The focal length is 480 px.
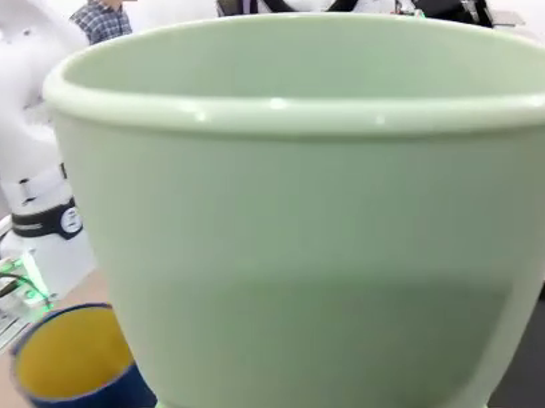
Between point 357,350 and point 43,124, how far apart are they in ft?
2.225

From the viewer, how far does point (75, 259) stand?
2.261ft

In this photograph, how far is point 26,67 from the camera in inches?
22.58

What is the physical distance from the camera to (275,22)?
0.383 ft

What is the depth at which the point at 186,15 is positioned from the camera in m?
3.932

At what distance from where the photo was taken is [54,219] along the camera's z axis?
65.4 centimetres

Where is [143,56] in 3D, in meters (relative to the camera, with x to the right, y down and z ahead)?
(-0.028, -0.032, 0.100)

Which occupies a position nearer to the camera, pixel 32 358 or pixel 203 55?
pixel 203 55

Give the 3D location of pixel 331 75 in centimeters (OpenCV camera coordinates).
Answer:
(1.5, -3.4, 12.2)

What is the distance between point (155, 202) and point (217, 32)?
72 millimetres

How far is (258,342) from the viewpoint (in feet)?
0.198

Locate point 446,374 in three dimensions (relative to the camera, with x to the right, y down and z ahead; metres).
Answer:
(0.025, 0.025, 0.065)

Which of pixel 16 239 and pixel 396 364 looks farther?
pixel 16 239

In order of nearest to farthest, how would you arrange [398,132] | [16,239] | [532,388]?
[398,132] → [532,388] → [16,239]

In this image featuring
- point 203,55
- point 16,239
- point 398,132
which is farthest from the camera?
point 16,239

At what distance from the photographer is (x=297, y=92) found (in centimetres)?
12.4

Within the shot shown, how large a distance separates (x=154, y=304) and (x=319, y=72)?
0.080 metres

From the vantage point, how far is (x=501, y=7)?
369.8cm

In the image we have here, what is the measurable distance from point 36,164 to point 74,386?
0.429m

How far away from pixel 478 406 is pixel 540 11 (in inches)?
178.60

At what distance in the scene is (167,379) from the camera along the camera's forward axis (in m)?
0.076

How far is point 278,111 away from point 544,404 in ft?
1.133

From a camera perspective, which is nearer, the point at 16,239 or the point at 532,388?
the point at 532,388
